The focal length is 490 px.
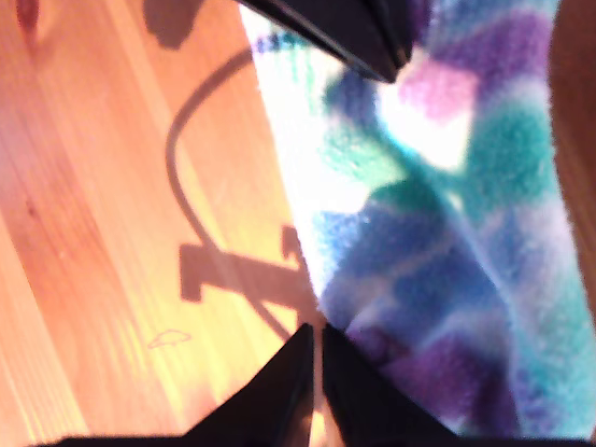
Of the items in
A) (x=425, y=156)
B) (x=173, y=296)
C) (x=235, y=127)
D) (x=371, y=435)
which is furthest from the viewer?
(x=173, y=296)

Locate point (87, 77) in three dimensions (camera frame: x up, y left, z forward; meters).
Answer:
(0.047, 0.067, 0.161)

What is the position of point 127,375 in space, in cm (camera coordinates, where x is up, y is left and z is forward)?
(-5.4, 6.1, 17.6)

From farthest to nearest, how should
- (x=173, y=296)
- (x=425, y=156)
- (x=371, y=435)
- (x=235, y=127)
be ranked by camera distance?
(x=173, y=296) → (x=235, y=127) → (x=425, y=156) → (x=371, y=435)

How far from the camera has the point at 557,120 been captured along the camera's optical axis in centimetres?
10.1

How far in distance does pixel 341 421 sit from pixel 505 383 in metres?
0.033

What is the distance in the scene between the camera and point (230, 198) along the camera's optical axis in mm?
143

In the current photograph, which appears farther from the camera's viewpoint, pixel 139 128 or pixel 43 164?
pixel 43 164

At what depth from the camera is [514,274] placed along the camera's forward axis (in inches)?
3.59

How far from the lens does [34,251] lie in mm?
188

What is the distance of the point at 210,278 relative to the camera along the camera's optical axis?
0.151 m

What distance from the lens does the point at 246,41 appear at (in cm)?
13.2

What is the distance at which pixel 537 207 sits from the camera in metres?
0.089

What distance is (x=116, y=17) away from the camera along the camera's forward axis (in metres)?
0.151

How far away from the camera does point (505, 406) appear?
9.6 centimetres

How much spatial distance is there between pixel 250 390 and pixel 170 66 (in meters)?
0.097

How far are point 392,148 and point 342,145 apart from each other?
1.2cm

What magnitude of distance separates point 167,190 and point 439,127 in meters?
0.089

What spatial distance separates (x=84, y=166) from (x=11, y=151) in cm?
3.8

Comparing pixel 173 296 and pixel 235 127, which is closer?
pixel 235 127

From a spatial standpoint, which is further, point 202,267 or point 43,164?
point 43,164

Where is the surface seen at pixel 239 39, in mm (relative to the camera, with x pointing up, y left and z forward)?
(49, 16, 133)

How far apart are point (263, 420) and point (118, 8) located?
12.8cm
